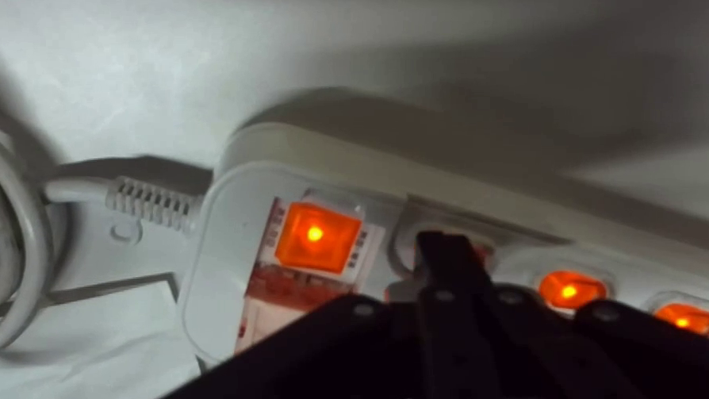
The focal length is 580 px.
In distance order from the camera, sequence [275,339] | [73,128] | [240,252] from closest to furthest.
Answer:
[275,339], [240,252], [73,128]

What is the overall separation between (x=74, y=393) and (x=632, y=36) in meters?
0.241

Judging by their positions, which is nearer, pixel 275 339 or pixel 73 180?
pixel 275 339

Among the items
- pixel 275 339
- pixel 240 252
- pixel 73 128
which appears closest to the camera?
pixel 275 339

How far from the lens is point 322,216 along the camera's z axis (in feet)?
0.551

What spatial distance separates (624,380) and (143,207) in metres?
0.144

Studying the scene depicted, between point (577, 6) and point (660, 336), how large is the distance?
111 mm

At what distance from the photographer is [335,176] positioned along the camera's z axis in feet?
0.535

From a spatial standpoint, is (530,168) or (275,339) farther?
(530,168)

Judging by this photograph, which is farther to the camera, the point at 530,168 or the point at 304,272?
the point at 530,168

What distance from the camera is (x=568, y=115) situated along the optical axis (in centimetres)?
19.9

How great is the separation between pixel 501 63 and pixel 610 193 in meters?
0.065

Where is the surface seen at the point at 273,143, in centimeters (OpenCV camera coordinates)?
(-2.4, -1.6, 16.9)

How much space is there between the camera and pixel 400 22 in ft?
0.597

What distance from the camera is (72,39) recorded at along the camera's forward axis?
0.178 m

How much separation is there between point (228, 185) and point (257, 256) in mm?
24

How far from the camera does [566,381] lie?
0.305ft

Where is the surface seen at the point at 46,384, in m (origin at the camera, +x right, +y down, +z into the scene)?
(-0.122, 0.073, 0.226)

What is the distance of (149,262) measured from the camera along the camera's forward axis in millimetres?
212

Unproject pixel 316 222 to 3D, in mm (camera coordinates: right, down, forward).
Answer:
(-11, 7, 169)

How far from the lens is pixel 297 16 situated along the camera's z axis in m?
0.179

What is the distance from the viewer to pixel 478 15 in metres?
0.182

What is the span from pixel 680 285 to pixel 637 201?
0.037 meters
